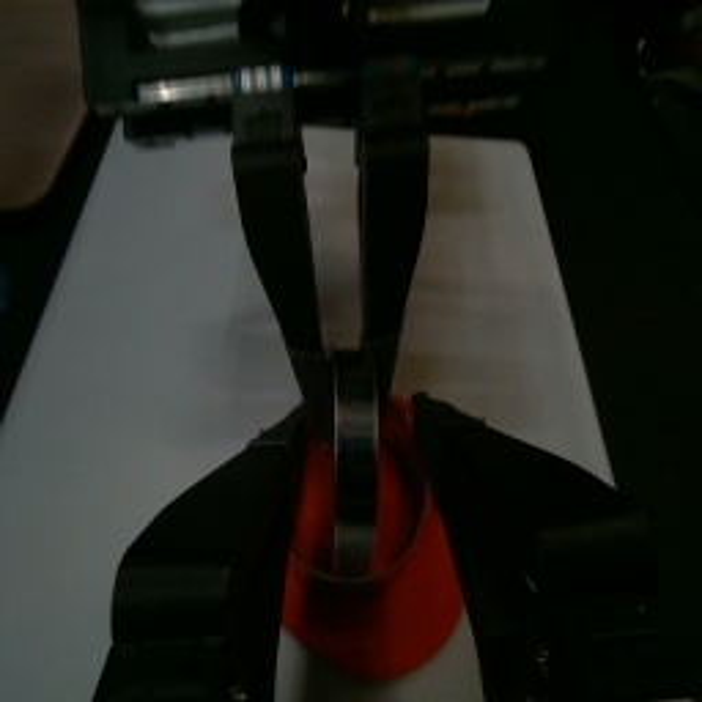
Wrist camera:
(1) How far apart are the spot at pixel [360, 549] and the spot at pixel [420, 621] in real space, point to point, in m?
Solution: 0.037 meters.
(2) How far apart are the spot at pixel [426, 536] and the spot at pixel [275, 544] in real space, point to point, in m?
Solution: 0.072 meters.
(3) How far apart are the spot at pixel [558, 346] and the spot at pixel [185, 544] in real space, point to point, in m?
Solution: 0.193 meters.
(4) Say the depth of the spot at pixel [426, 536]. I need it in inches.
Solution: 6.4 inches.
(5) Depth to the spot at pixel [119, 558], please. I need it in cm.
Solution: 16.3 centimeters.
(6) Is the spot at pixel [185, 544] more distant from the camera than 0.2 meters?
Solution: No.
